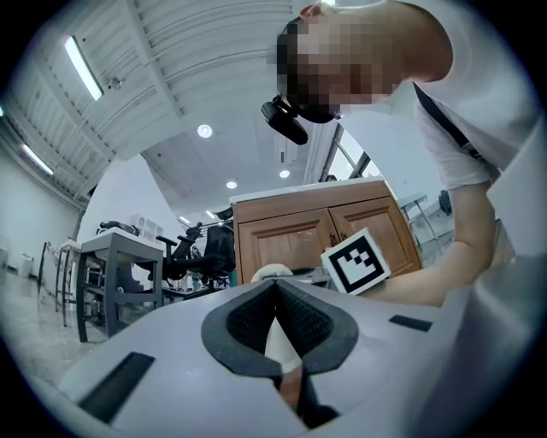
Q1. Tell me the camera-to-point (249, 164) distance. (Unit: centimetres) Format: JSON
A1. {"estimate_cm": 634}

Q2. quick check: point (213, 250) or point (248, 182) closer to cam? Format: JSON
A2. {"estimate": "point (213, 250)"}

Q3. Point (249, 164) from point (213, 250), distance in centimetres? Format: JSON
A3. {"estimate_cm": 575}

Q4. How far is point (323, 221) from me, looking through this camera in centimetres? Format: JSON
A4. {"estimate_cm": 37}

